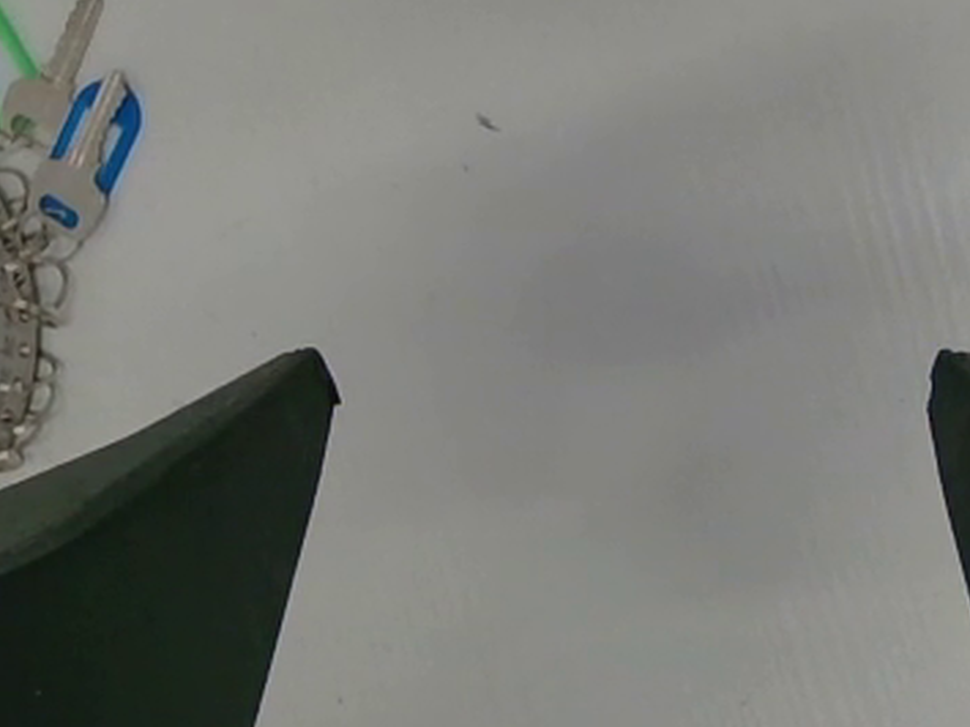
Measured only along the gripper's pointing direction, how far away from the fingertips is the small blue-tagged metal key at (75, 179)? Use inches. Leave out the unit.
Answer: 5.5
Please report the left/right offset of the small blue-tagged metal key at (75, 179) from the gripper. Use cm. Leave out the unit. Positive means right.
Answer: -17.0
